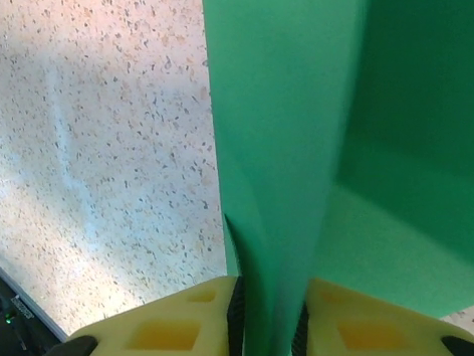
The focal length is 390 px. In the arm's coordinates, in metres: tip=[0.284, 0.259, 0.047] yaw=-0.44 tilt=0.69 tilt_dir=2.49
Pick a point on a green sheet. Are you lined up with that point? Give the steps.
Green sheet: at (367, 28)
Spot straight below the gripper: (325, 244)
Gap right in the picture ≈ 0.009 m
Gap up in the picture ≈ 0.059 m
Picture right, in the arm's axes = (cos(yaw), sin(yaw)) = (cos(-0.44), sin(-0.44)) = (0.905, -0.426)
Picture up, in the arm's axes = (-sin(yaw), cos(yaw)) = (0.426, 0.905)
Move = gap right × picture right + gap up × picture up = 0.009 × (0.905, -0.426) + 0.059 × (0.426, 0.905) = (0.033, 0.050) m
Target = tip + move = (0.284, 0.259) + (0.033, 0.050) = (0.317, 0.309) m
Distance to move = √(0.033² + 0.050²) = 0.060 m
Lined up (within 0.02 m)? 0.060 ≥ 0.02, so no
